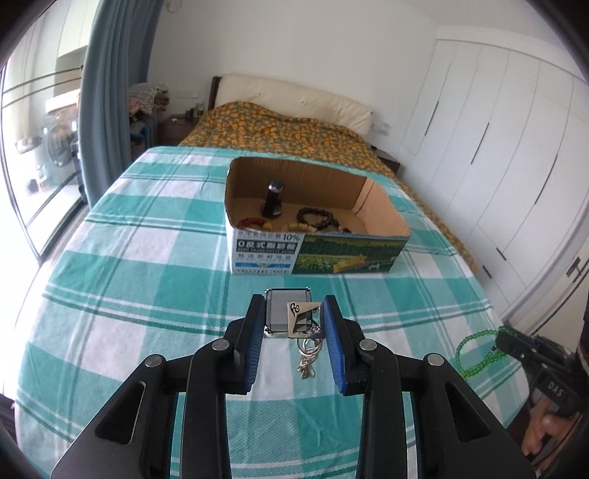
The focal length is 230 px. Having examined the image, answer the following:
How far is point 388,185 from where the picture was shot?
748 millimetres

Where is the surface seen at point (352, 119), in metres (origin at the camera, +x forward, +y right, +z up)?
(2.152, 0.657, 1.350)

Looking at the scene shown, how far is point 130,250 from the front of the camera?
0.933 feet

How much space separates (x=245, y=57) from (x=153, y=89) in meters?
0.963

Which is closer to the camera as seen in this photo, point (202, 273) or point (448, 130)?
point (202, 273)

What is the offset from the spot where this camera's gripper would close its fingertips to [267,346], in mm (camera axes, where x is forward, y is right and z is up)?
(109, -28, -82)

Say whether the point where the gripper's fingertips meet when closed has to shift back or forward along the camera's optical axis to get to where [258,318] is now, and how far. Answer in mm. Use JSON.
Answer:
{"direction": "back", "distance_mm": 31}

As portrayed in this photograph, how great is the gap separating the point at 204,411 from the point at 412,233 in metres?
0.580

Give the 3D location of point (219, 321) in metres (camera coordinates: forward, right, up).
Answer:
(0.249, -0.087, -0.092)

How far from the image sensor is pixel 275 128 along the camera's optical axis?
72.16 inches

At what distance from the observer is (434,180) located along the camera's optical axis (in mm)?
2063

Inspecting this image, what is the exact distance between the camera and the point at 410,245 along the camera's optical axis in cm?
47.5

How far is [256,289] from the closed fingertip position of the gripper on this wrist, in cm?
17.6

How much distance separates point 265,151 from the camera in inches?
59.64

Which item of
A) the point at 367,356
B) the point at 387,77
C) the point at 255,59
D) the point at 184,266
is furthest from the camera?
the point at 387,77

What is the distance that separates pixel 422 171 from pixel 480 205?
914 mm

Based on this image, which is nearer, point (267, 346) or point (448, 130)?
point (267, 346)

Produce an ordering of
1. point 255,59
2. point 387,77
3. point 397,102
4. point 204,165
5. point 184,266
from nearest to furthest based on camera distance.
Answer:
point 184,266
point 204,165
point 255,59
point 387,77
point 397,102

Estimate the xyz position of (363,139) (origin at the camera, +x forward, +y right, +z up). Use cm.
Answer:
(229.3, 80.3, 118.2)

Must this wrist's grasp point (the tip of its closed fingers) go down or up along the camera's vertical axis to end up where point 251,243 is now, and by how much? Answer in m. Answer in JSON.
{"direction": "up", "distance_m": 0.036}

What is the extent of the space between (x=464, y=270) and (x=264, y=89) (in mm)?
2208

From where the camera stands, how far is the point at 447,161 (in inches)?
73.83

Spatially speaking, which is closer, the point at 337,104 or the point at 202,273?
the point at 202,273

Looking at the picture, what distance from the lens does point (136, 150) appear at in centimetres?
159.6

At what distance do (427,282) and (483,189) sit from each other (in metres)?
1.885

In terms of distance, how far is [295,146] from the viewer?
1.745 m

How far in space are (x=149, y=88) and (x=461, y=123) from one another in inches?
123.40
